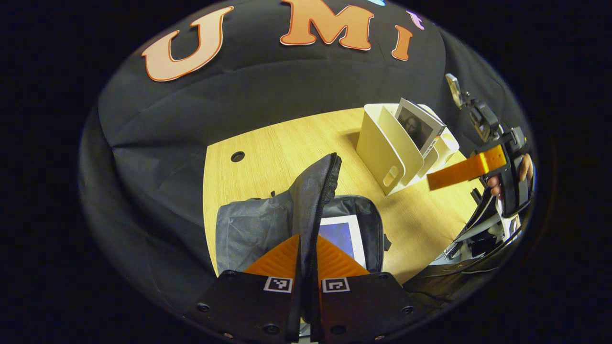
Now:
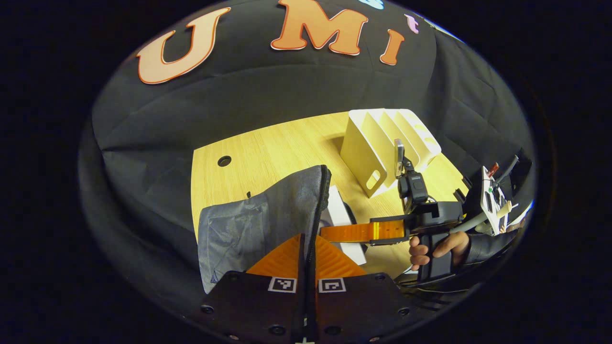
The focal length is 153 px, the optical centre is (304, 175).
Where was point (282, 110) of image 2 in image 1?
[296, 106]
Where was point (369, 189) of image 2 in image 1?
[386, 186]
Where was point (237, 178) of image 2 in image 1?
[251, 174]
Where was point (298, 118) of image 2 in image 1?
[312, 114]
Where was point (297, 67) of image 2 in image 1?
[309, 62]
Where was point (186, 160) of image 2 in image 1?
[199, 156]
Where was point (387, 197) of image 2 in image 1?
[404, 194]
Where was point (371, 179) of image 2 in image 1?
[388, 176]
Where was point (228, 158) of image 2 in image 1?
[242, 154]
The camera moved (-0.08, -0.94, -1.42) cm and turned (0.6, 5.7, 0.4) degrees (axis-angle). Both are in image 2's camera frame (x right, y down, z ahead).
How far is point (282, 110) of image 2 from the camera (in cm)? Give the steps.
Match in image 1: (296, 106)
Lens distortion: too large to triangulate
Depth by eye ≈ 60.3 cm
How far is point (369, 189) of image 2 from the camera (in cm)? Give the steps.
Match in image 1: (386, 186)
Lens distortion: too large to triangulate
Depth by eye ≈ 45.0 cm
